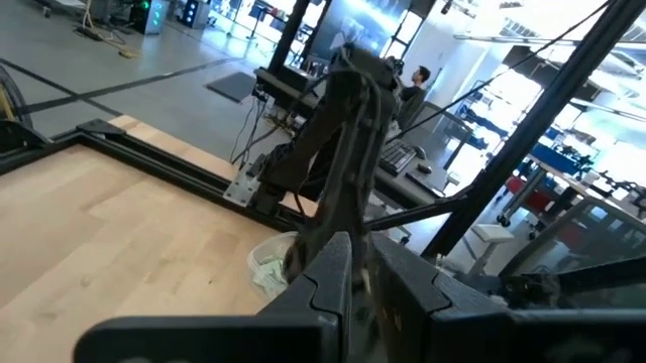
From where this photo was taken, how far away is the table at (151, 232)?
=> 51.2 cm
How far off is the point at (377, 272) from whoever took this picture?
=> 9.1 cm
Please determine how far apart the point at (92, 219) and the table at (151, 232) are.
=> 8.2 cm
How far away from the viewer does the point at (595, 36) sit?
=> 50.0 cm
i need the depth for the point at (136, 251)
=> 46.7 cm
Which lies at a shorter distance from the camera: the point at (610, 95) or the point at (152, 93)?
=> the point at (152, 93)
Find the distance between the point at (595, 36) and the point at (26, 328).
=> 83.0 cm
How far into the scene is the point at (92, 219), counting from the camera?
=> 47.8 cm
